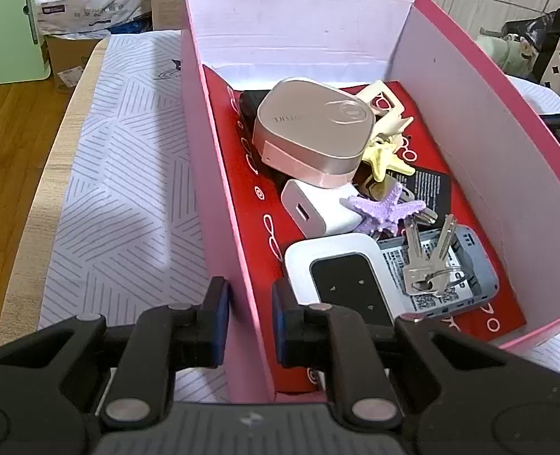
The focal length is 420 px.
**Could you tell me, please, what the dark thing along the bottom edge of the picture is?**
A black robot gripper

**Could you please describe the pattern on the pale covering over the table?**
Thin grey angled lines

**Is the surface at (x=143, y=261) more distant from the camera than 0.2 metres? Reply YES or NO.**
YES.

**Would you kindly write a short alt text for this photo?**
A robot gripper reaches over the edge of a pink box holding assorted small objects on a red patterned lining.

